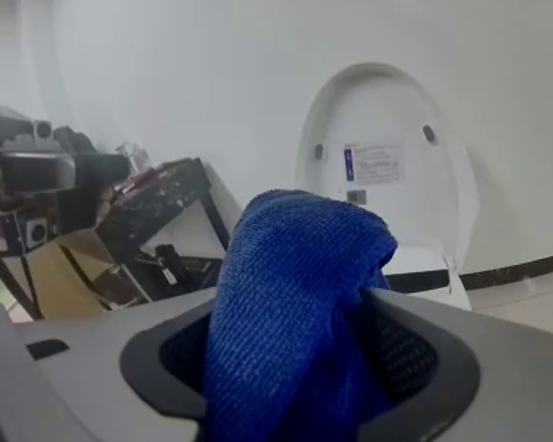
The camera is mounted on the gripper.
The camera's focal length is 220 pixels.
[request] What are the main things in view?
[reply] a cloth, gripper jaws, a raised toilet lid or seat, a dark stand, a pile of clutter
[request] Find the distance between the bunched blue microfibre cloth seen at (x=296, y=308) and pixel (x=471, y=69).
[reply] 82.0 cm
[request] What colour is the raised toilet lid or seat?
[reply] white
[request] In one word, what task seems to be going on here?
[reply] cleaning
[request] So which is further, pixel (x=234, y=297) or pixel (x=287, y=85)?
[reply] Pixel (x=287, y=85)
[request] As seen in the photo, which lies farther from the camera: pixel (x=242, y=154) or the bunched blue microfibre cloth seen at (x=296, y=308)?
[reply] Pixel (x=242, y=154)
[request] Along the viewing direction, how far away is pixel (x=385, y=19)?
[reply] 42.3 cm
